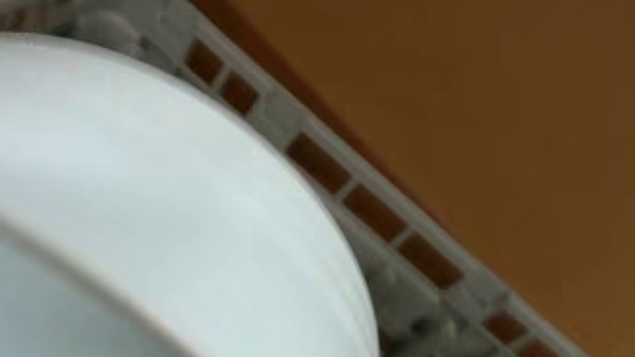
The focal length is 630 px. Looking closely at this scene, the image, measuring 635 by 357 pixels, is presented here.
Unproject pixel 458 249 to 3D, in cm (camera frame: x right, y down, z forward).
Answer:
(10.2, 5.1, 44.4)

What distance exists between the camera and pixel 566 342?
1.451 feet

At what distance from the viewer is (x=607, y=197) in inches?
18.51

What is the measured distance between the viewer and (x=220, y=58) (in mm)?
430

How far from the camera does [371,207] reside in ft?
1.466

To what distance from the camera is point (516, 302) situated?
439mm

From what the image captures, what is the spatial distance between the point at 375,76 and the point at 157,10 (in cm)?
18.5

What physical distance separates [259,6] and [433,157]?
0.199 m

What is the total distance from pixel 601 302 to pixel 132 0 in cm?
43.4

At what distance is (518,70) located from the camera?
1.509ft

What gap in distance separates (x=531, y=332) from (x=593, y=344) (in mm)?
135

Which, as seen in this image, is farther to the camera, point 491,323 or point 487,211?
point 487,211

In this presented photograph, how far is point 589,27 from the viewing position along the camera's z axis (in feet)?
1.386

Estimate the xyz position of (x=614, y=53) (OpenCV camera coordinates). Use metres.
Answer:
(0.209, -0.088, 0.421)

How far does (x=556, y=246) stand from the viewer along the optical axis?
1.671 ft

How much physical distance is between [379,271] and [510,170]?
141 millimetres

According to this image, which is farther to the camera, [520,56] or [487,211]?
[487,211]

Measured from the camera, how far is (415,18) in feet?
1.577

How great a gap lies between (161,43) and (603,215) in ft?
1.161

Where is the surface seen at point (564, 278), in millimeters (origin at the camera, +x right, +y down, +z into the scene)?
(212, 86, 520)
